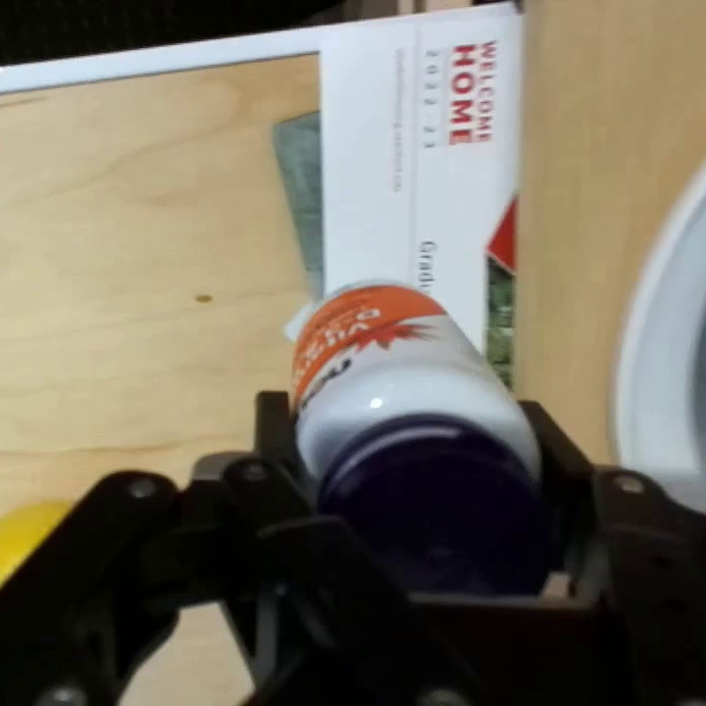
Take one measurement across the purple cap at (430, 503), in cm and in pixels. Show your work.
Physical span ~ 4.1 cm
Opposite edges: (319, 497), (546, 510)
Span in pixels = sqrt((546 - 319)**2 + (510 - 497)**2) = 227 px
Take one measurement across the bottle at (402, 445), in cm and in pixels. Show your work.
Physical span ~ 4.5 cm
Opposite edges: (304, 461), (528, 425)
Span in pixels = sqrt((528 - 304)**2 + (461 - 425)**2) = 227 px
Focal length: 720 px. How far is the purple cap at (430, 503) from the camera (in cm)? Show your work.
Distance = focal length * physical span / span in pixels = 720 * 4.1 / 227 = 13.0 cm
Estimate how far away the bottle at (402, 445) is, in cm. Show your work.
Distance = focal length * physical span / span in pixels = 720 * 4.5 / 227 = 14.3 cm
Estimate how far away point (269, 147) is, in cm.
27.7
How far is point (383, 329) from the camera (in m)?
0.17
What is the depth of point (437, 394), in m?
0.14
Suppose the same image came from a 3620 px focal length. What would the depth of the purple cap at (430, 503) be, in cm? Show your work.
Distance = focal length * physical span / span in pixels = 3620 * 4.1 / 227 = 65.4 cm
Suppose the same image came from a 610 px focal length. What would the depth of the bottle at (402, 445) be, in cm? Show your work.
Distance = focal length * physical span / span in pixels = 610 * 4.5 / 227 = 12.1 cm
